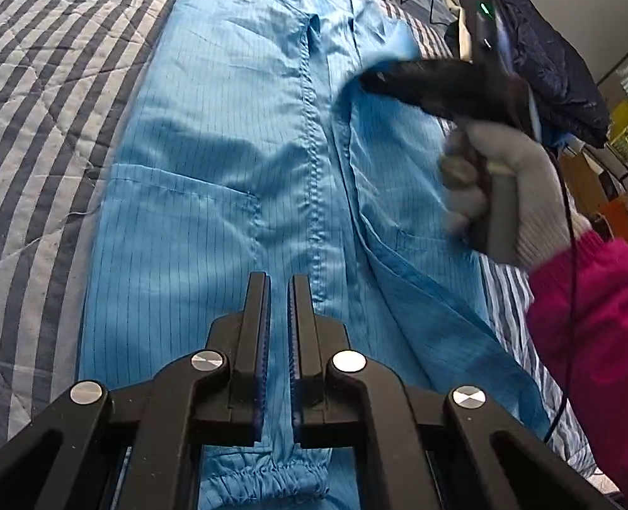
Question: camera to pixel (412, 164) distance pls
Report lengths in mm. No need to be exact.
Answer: 371 millimeters

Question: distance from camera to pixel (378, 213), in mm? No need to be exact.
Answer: 314 millimeters

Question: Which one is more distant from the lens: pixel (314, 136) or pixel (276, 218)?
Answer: Pixel (314, 136)

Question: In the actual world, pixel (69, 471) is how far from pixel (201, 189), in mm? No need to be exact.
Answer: 221 millimeters

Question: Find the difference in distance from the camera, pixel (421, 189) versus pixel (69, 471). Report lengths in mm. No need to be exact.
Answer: 309 millimeters

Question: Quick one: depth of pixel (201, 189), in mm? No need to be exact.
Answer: 251 millimeters

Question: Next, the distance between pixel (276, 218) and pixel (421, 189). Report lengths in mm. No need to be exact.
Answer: 156 millimeters

